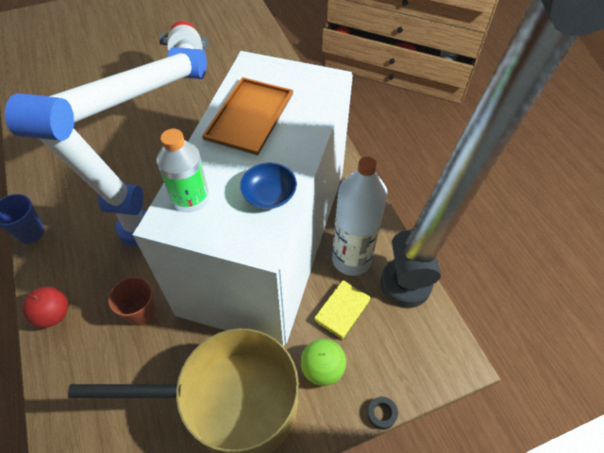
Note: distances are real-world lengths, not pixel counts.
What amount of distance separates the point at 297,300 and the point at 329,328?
0.084m

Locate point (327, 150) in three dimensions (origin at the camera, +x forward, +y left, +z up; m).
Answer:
(0.878, -0.045, 0.136)

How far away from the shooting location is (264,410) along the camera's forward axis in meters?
0.894

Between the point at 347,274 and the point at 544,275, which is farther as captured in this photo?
the point at 544,275

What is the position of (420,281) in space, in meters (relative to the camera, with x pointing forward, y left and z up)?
(0.932, -0.224, -0.105)

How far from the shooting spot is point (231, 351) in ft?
3.059

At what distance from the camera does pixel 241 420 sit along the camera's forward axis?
88.4 cm

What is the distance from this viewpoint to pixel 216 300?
87.0 cm

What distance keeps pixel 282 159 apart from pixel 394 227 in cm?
39.2

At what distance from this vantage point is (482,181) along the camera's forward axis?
71.6 cm

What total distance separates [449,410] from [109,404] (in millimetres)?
1162

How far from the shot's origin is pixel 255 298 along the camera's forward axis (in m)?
0.813

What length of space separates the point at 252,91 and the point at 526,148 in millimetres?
1795

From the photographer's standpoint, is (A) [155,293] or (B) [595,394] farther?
(B) [595,394]

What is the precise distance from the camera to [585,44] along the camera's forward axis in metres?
0.558

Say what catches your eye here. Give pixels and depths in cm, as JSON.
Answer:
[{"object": "tray", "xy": [248, 115], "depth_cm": 89.5}, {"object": "bowl", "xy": [268, 185], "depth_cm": 80.2}, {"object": "cup", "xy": [133, 300], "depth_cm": 101.0}, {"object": "sponge", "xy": [342, 310], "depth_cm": 98.3}]

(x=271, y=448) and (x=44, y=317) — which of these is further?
(x=44, y=317)

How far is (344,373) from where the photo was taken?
93.6 centimetres
